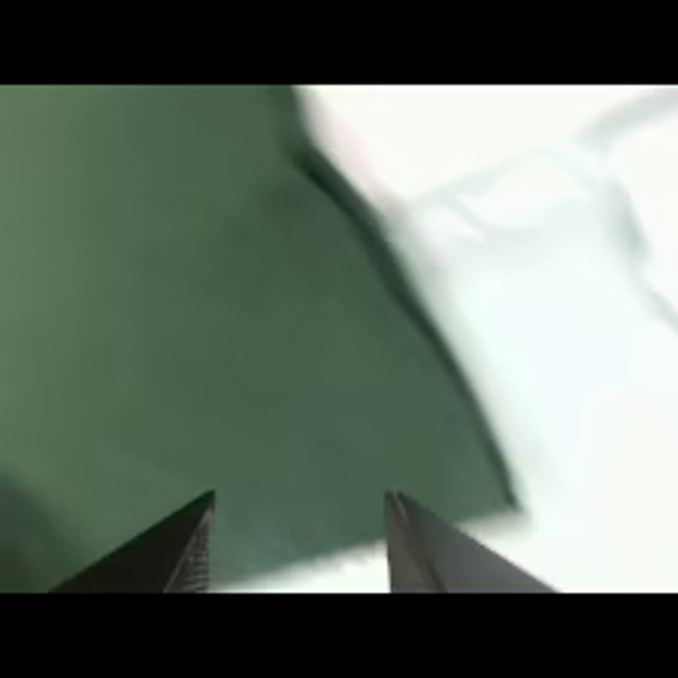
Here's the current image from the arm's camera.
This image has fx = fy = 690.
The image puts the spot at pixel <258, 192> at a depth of 28 cm.
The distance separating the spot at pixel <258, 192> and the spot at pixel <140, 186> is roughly 7 cm.
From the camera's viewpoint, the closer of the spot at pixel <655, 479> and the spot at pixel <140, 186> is the spot at pixel <655, 479>.
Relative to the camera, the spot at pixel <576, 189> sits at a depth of 21 cm.
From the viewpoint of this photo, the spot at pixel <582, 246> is 21 cm away.
